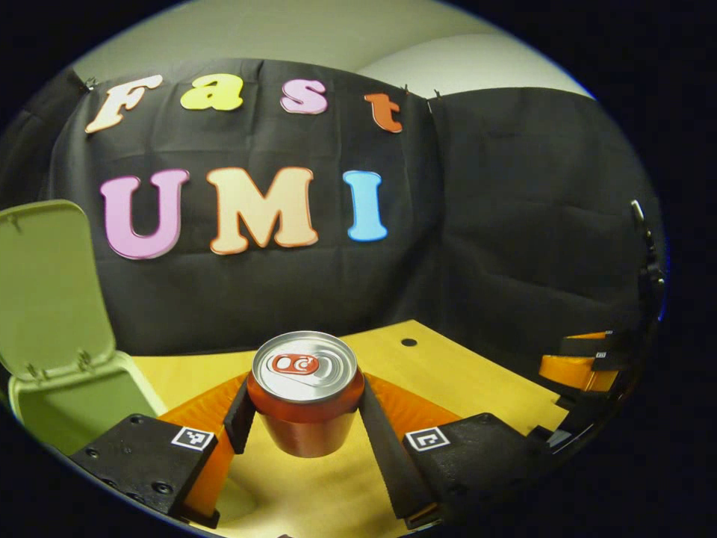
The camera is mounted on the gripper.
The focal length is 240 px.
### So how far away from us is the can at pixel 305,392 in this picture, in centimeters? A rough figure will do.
Roughly 10 centimeters from the viewpoint.

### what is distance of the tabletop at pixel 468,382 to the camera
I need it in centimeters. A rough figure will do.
Close to 55 centimeters.

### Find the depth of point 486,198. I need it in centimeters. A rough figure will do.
Around 81 centimeters.

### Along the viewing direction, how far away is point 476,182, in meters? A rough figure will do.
Close to 0.81 meters.

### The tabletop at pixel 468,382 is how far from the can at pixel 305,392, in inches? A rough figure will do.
It's about 25 inches.

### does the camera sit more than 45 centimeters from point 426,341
yes

